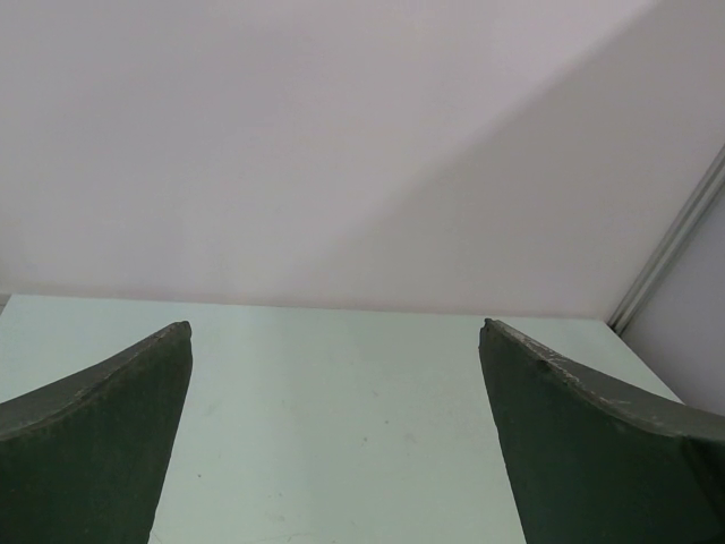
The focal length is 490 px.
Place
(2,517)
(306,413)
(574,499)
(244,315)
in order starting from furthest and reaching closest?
(244,315) → (306,413) → (574,499) → (2,517)

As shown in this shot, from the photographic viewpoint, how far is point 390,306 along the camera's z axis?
0.893 metres

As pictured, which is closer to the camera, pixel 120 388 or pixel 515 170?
pixel 120 388

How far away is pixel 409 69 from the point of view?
66.2 cm

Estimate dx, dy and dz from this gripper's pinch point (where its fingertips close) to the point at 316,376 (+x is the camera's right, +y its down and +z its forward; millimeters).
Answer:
(-59, 133, 559)

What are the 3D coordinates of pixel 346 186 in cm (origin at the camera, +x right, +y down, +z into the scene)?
(-2.6, -12.9, 73.5)

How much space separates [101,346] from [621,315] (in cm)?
99.6

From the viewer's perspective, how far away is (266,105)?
0.641m

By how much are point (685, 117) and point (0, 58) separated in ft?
3.249

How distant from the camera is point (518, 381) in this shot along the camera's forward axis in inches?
4.67

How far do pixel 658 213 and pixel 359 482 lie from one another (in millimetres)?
749

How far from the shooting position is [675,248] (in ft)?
3.154

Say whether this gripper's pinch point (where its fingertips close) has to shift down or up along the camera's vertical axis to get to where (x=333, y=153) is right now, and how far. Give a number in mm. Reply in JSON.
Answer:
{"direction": "up", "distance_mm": 190}

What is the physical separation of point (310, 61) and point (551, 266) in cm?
58.7

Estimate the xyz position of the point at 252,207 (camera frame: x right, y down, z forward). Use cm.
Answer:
(-16.4, -9.5, 71.6)

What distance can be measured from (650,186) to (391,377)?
1.917 feet

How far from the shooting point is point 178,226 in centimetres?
70.3

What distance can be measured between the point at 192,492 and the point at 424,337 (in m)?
0.460

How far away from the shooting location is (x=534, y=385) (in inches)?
4.30

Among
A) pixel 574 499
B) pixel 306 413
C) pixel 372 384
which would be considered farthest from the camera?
pixel 372 384

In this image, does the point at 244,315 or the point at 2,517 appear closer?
the point at 2,517

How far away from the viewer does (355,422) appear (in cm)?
65.7

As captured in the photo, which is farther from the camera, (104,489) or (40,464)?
(104,489)

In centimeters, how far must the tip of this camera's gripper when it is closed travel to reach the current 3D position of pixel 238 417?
51.4

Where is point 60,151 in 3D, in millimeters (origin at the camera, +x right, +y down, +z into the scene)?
(-389, -155, 606)

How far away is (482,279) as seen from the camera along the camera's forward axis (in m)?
0.910

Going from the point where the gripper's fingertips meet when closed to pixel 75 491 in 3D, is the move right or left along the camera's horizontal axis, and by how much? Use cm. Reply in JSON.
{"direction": "left", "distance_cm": 4.1}
